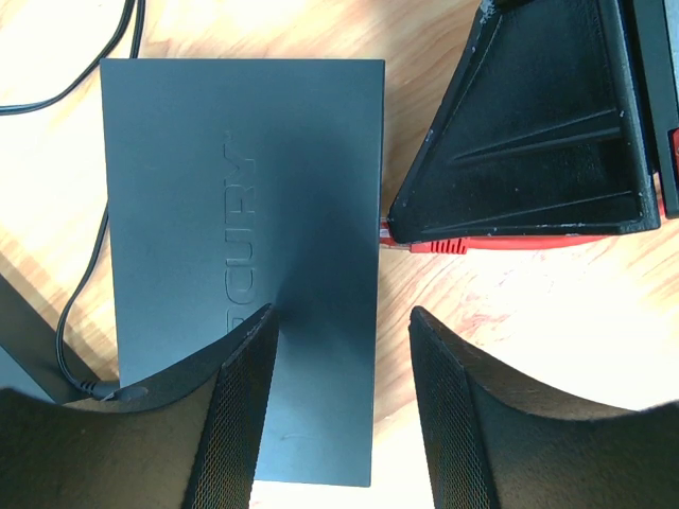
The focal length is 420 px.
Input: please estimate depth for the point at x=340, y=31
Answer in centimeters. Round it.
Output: 16 cm.
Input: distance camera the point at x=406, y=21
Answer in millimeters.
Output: 157 mm.
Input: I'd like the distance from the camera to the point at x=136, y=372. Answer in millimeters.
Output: 159 mm.
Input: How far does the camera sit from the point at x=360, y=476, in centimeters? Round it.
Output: 16 cm.
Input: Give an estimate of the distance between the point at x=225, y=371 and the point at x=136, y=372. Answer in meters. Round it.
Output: 0.10 m.
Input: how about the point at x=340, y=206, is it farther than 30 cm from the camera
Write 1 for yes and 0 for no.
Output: 0
